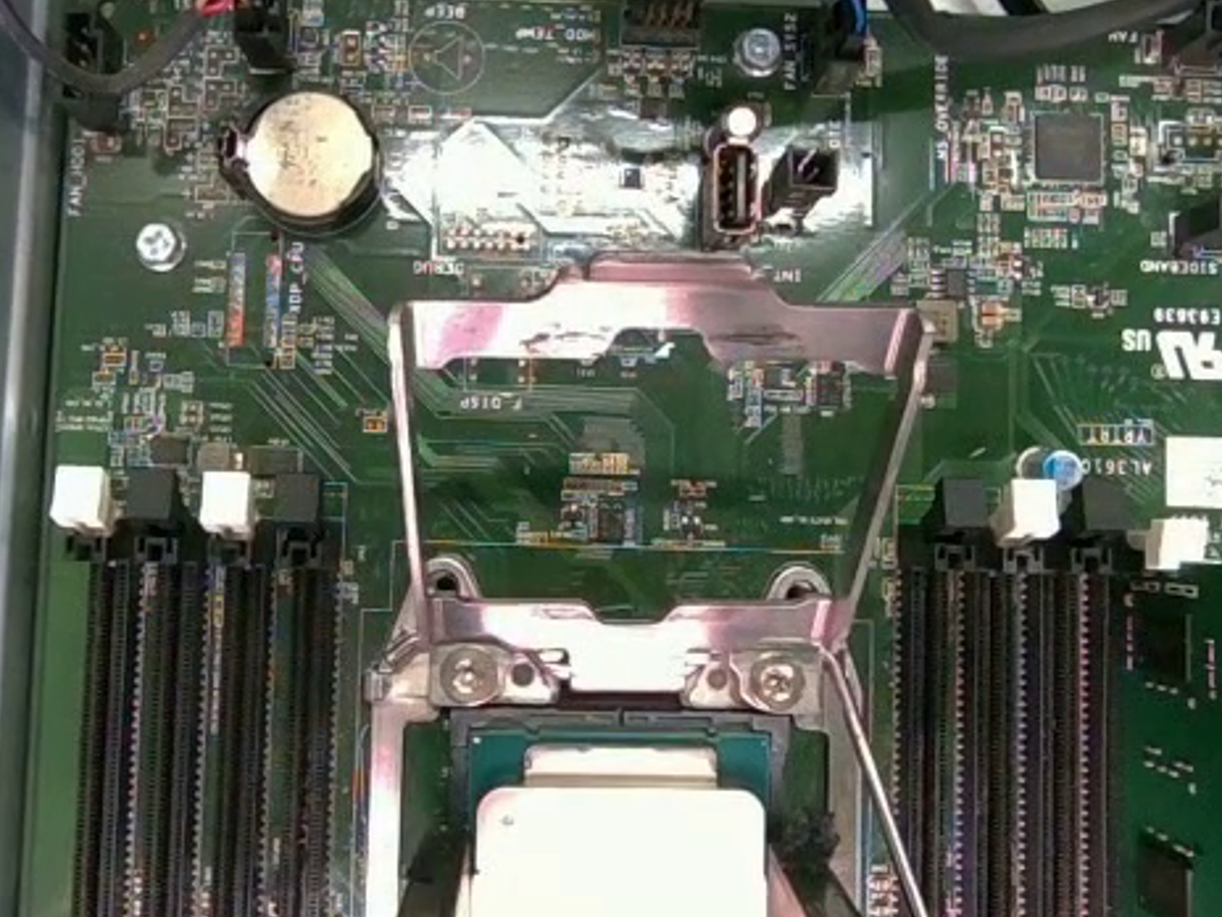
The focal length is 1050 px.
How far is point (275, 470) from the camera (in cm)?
16.3
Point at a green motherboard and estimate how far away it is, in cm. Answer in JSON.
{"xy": [1168, 773], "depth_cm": 14.7}
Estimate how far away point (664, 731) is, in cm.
15.8
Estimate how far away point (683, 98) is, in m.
0.170
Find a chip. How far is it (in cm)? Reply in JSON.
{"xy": [1067, 135], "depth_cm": 17.1}
